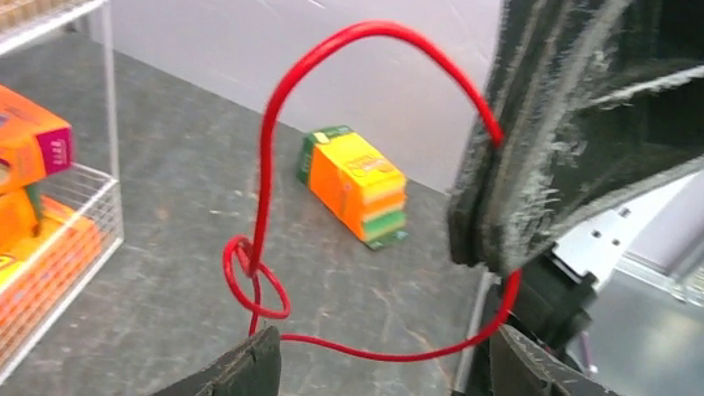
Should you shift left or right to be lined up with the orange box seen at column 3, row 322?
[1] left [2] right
[1]
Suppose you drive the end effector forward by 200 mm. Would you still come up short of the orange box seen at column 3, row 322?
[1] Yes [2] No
[2]
